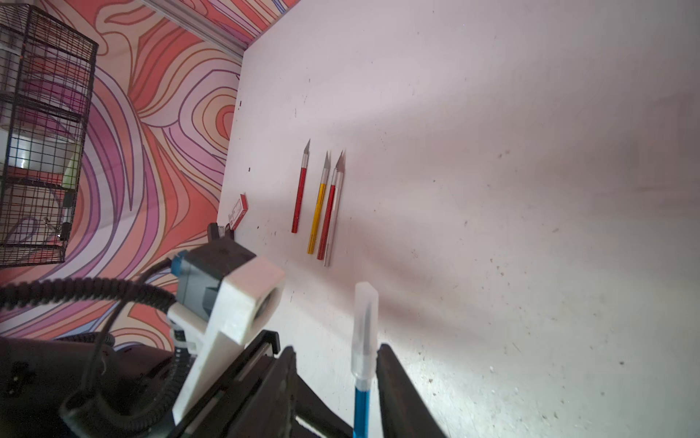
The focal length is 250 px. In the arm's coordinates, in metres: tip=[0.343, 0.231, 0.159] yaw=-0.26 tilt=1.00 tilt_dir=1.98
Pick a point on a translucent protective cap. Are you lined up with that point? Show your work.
Translucent protective cap: at (363, 315)
Where the gripper would land if lowered straight down: (469, 322)
Error right in the picture ≈ -0.004 m
Error up in the picture ≈ 0.014 m
Picture right, in the arm's axes = (cos(yaw), sin(yaw)) = (cos(-0.26), sin(-0.26)) = (0.966, -0.257)
Picture up, in the arm's axes = (-sin(yaw), cos(yaw)) = (0.257, 0.966)
Move = error right × picture right + error up × picture up = -0.004 × (0.966, -0.257) + 0.014 × (0.257, 0.966) = (0.000, 0.015) m
Goal = tip + move = (0.343, 0.231) + (0.000, 0.015) = (0.343, 0.246) m
Length of the move = √(0.000² + 0.015²) = 0.015 m
Lined up (within 0.02 m)? 0.015 < 0.02, so yes
